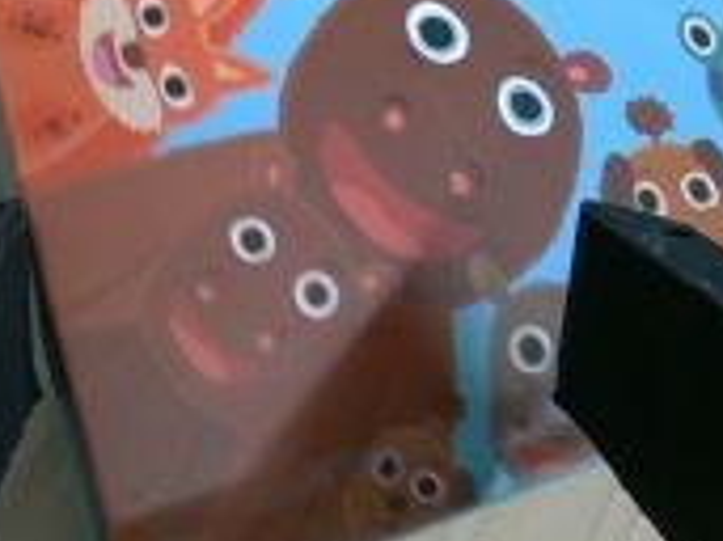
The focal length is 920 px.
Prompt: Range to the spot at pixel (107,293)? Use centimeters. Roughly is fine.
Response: 10

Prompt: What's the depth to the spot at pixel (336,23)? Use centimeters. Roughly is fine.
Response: 12

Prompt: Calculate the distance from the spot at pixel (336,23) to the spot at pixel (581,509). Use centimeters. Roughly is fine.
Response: 9

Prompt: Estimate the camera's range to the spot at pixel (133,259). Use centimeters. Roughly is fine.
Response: 10

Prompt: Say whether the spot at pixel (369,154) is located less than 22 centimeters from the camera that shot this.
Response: yes

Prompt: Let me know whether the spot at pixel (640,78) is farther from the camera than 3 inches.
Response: yes

